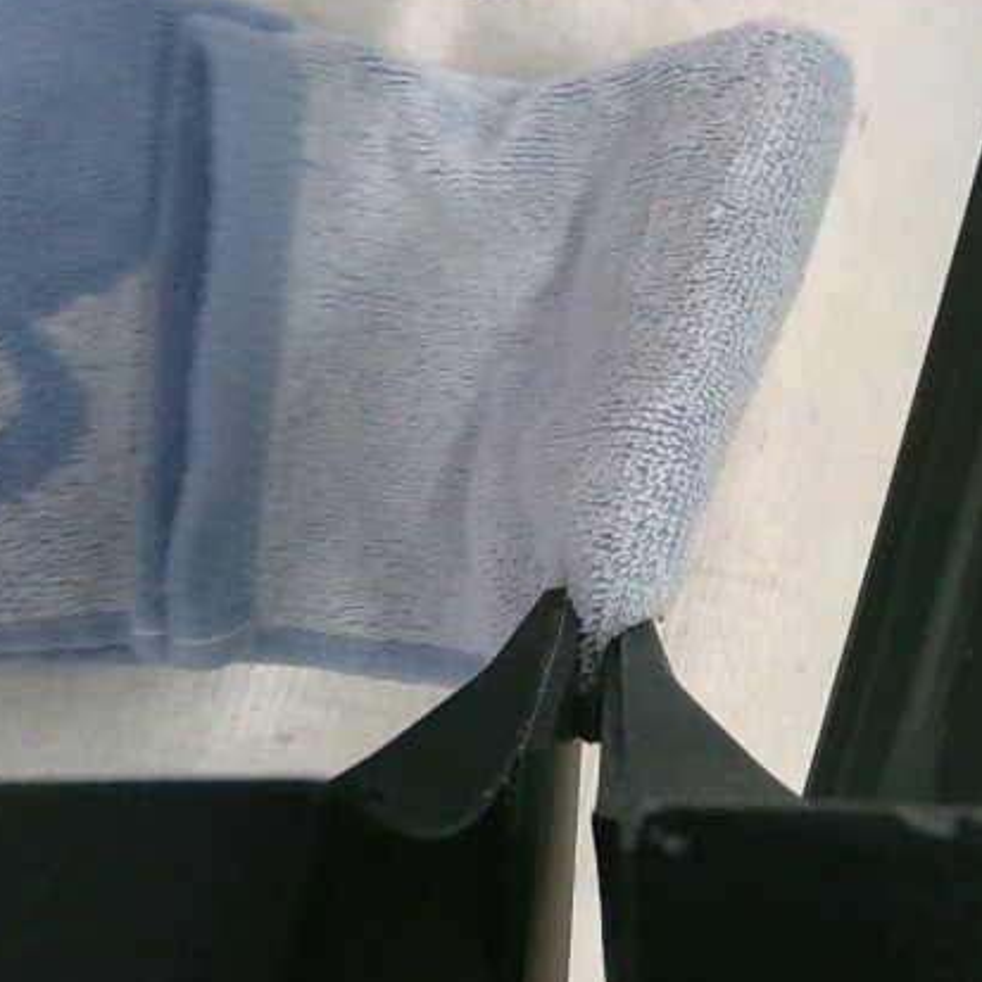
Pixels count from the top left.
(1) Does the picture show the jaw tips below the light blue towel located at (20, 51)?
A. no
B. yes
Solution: B
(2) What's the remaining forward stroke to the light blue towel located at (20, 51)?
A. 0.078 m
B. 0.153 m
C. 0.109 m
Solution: A
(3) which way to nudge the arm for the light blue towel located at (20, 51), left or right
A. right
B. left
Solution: B
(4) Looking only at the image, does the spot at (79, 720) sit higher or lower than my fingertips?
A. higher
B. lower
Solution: B
